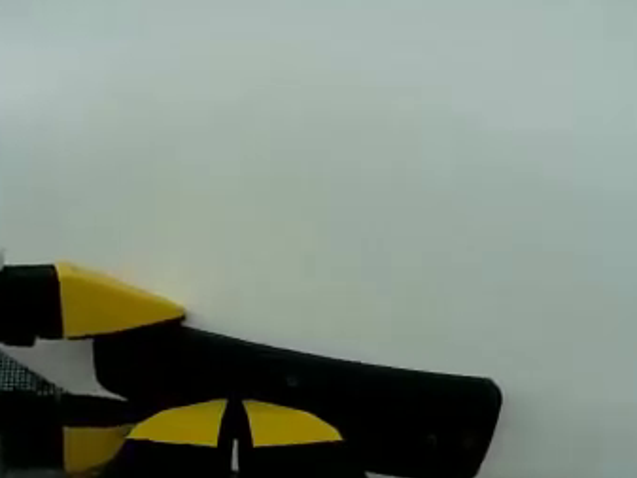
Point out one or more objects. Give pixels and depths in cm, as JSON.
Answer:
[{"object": "remote", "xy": [354, 401], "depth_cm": 11.3}]

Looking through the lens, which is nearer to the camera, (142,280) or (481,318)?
(481,318)

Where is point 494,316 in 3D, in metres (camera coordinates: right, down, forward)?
(0.058, 0.025, 0.120)

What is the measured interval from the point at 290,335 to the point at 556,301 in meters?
0.092

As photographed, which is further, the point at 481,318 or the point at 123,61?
the point at 123,61

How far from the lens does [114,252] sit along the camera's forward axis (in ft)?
0.503

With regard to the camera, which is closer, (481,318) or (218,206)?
(481,318)

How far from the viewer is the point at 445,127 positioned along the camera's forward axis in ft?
0.404

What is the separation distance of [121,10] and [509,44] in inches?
6.78

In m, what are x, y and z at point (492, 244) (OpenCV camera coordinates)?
(0.056, 0.002, 0.120)

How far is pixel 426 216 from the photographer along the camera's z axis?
0.410ft

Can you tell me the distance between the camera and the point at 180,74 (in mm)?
146

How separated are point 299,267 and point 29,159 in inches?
6.21

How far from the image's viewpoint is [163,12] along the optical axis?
0.148 metres

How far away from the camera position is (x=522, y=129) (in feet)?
0.383

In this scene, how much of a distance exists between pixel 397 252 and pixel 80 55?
17.7cm

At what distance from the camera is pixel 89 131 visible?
0.158 meters

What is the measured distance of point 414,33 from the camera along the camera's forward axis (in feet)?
0.407
